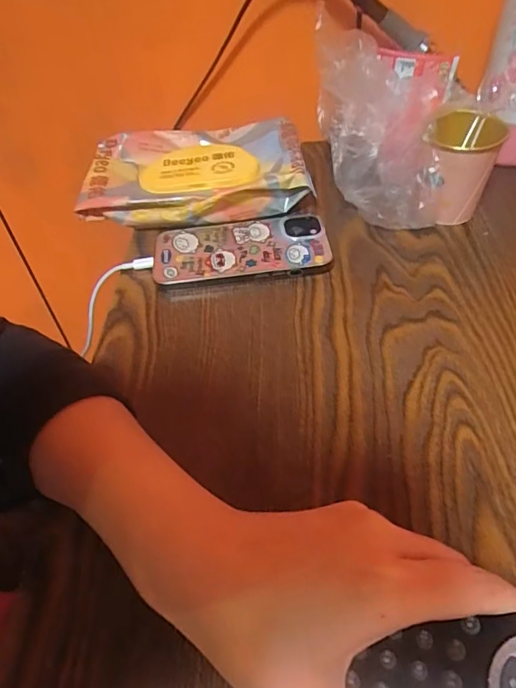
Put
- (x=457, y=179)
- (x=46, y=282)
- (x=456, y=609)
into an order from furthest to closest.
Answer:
(x=46, y=282)
(x=457, y=179)
(x=456, y=609)

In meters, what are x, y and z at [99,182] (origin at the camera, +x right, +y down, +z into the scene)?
(-0.147, -0.149, 0.460)

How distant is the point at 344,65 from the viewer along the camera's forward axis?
16.09 inches

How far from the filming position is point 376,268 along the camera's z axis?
0.41 meters

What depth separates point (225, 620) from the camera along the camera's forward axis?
0.569ft

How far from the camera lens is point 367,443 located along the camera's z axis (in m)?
0.30

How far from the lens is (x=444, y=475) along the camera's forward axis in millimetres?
281

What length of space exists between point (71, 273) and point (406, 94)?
628 mm

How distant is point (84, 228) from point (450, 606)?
0.74 m

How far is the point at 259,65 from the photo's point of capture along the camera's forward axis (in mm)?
528

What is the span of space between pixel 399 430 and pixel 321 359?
74 millimetres

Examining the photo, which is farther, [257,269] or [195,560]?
[257,269]

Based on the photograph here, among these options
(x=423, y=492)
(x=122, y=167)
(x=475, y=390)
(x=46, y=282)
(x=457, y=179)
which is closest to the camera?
(x=423, y=492)

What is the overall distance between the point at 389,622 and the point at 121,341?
0.27m

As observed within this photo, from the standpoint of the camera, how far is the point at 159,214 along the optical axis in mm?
453

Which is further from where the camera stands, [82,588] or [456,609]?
[82,588]

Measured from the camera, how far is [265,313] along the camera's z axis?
38.4 cm

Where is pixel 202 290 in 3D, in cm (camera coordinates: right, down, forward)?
(-4.6, -4.4, 41.0)

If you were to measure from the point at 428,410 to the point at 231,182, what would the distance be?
0.27 meters

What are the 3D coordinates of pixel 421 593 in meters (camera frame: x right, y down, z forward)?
(0.054, 0.083, 0.164)

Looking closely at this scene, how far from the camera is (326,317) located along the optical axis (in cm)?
37.4

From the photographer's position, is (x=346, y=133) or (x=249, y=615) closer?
(x=249, y=615)

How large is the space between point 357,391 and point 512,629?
0.17 meters
